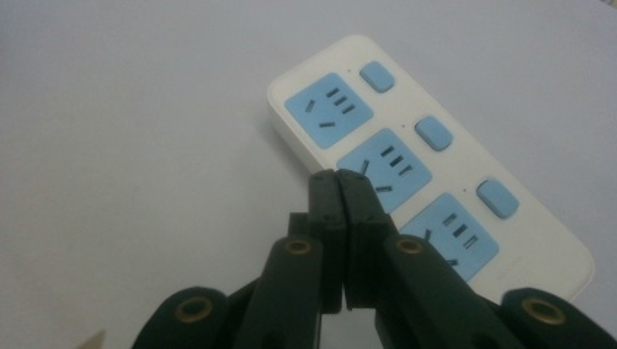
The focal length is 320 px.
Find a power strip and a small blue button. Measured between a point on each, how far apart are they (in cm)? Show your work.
Power strip: pixel (358, 119), depth ≈ 15.9 cm
Small blue button: pixel (376, 74), depth ≈ 16.7 cm
Offset in the image plane ≈ 2.8 cm
Depth offset = 16.7 - 15.9 = 0.8 cm
Total distance = √(offset in the image plane² + depth offset²) = √(2.8² + 0.8²) = 2.9 cm
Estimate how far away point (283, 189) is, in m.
0.177
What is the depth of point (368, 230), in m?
0.080
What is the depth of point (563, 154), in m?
0.188
